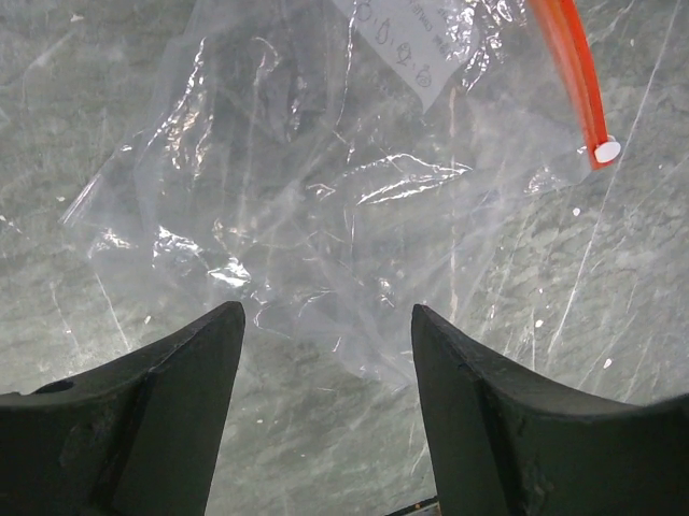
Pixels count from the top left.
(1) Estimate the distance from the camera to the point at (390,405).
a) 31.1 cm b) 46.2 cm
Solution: a
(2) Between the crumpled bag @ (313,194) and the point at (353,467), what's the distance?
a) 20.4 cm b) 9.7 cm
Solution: a
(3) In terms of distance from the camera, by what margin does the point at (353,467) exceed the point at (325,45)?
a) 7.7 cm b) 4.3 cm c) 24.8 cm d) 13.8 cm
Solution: a
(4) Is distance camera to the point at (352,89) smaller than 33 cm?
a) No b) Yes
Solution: b
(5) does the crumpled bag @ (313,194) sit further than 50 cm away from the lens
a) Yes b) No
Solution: b
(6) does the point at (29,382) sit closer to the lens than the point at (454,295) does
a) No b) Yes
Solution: b
